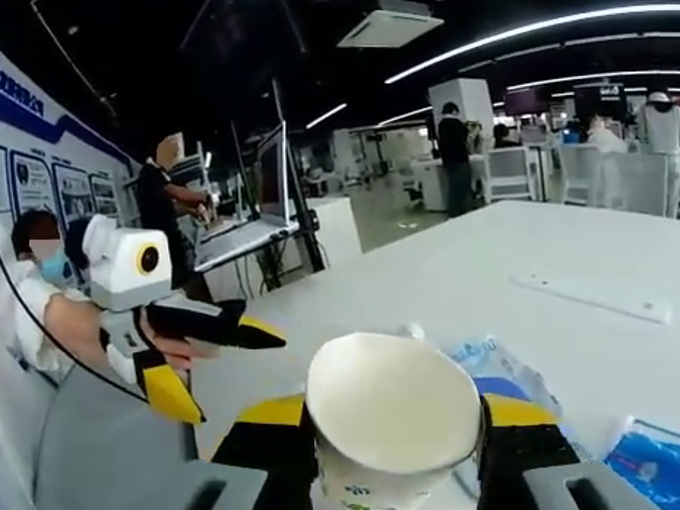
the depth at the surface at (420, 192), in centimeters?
approx. 438.6 centimeters
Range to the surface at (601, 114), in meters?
approx. 1.944 meters
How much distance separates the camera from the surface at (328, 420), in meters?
approx. 0.087 meters
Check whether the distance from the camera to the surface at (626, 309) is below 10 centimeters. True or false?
false
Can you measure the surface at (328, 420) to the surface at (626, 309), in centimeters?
approx. 47.0 centimeters
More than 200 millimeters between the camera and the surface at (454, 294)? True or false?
true
